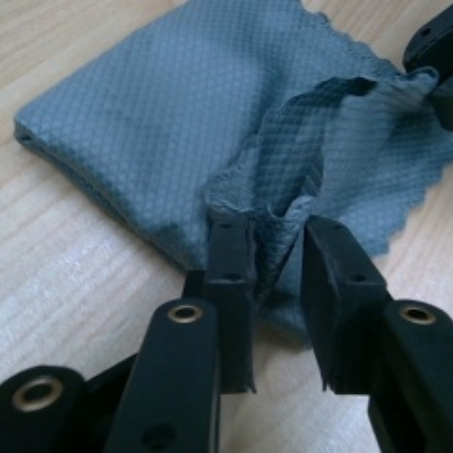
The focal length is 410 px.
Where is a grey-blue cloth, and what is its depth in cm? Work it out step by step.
Position in the image: (240, 114)
Endpoints: (132, 36), (389, 235)
Span in pixels = sqrt((389 - 132)**2 + (235 - 36)**2) = 325 px
Real span ~ 10.7 cm
Distance = focal length * real span / span in pixels = 410 * 10.7 / 325 = 13.5 cm
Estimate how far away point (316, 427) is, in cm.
10.5
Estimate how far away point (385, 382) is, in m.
0.069
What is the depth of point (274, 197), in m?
0.105
